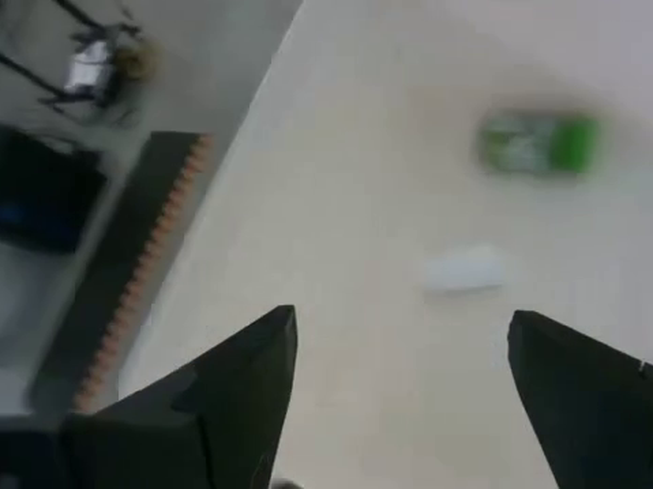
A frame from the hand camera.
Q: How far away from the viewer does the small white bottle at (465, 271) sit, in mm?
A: Roughly 429 mm.
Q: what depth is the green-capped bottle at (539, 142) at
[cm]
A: Somewhere near 39.2 cm.
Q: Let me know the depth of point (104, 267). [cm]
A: 223.4 cm, roughly.
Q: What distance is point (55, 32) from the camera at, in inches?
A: About 126.9 in.
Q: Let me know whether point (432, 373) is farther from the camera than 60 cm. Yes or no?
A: no
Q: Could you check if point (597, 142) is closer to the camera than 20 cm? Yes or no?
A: no
